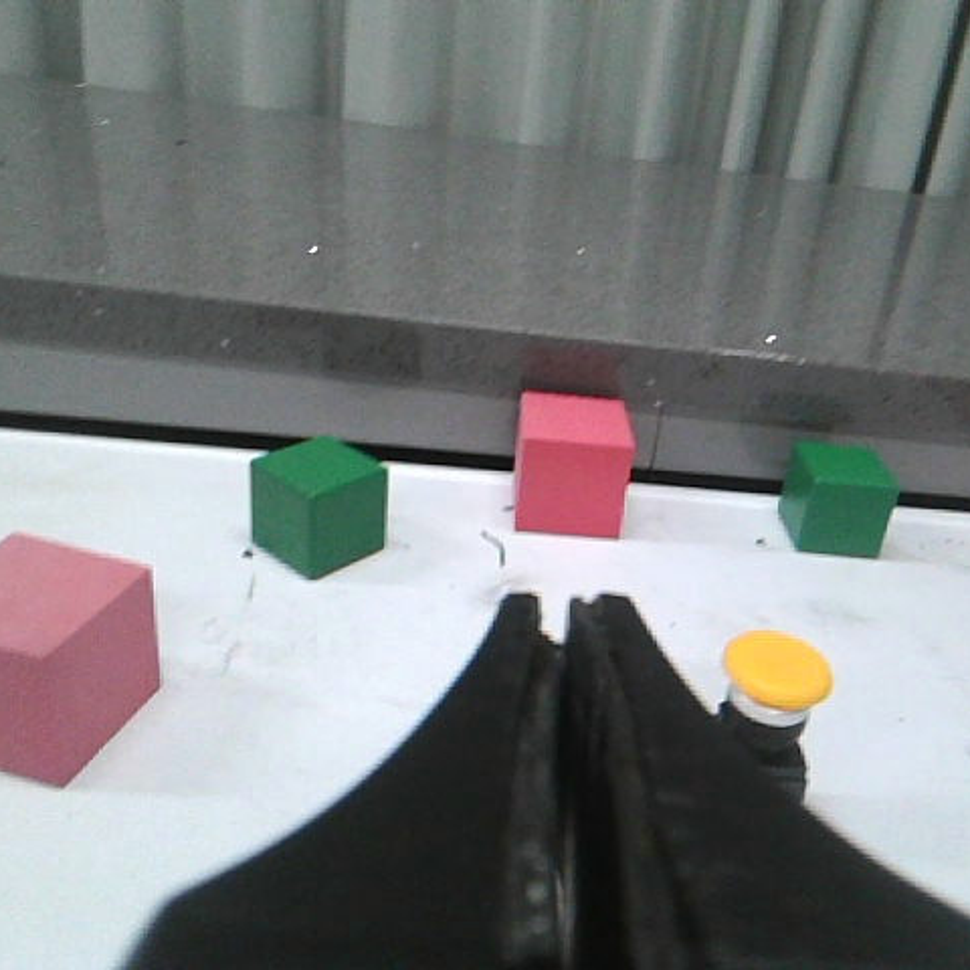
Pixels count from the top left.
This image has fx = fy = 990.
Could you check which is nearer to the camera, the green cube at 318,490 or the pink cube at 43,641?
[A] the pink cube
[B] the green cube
[A]
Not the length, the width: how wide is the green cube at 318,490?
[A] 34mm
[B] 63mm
[B]
